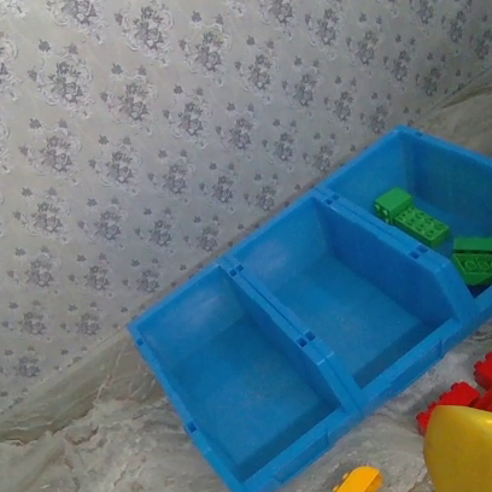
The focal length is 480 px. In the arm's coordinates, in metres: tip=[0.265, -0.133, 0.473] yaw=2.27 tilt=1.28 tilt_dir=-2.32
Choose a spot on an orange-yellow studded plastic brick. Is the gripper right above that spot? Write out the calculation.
Orange-yellow studded plastic brick: at (359, 485)
Going straight down, the gripper lands: below the image
Offset right in the image ≈ 0.007 m
Offset up in the image ≈ 0.134 m
Image right, in the arm's axes = (cos(yaw), sin(yaw)) = (cos(2.27), sin(2.27)) = (-0.644, 0.765)
Image up, in the arm's axes = (-sin(yaw), cos(yaw)) = (-0.765, -0.644)
Move = offset right × image right + offset up × image up = 0.007 × (-0.644, 0.765) + 0.134 × (-0.765, -0.644) = (-0.107, -0.081) m
New position = tip + move = (0.265, -0.133) + (-0.107, -0.081) = (0.158, -0.214) m
Length of the move = √((-0.107)² + (-0.081)²) = 0.134 m
Lined up (within 0.02 m)? 0.134 ≥ 0.02, so no
